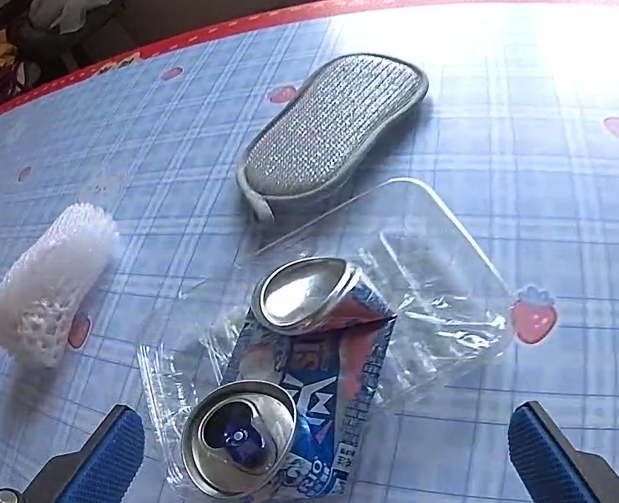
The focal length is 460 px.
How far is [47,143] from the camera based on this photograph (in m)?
0.508

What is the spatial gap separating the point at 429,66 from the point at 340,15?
0.151 metres

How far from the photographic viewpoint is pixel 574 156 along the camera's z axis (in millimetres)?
247

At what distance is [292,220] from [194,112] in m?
0.191

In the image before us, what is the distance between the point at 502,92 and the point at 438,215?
0.402 feet

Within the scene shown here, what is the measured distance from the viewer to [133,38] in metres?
1.223

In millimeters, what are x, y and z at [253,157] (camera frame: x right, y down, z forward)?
(-39, -66, 313)

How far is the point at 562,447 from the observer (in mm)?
81

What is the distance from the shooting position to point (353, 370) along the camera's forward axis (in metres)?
0.192

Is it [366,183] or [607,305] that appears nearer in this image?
[607,305]

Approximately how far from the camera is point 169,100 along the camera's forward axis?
1.445 feet

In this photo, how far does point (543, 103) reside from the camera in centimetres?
28.0

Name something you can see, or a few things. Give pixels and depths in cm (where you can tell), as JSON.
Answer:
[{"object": "clear plastic bag", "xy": [442, 303]}, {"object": "crushed can", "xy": [282, 377], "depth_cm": 20.4}]

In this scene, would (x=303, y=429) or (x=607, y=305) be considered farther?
(x=607, y=305)

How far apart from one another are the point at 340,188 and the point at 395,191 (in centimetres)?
3.7

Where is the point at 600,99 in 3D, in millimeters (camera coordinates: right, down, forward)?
(206, -112, 266)

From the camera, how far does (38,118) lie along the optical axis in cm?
57.6
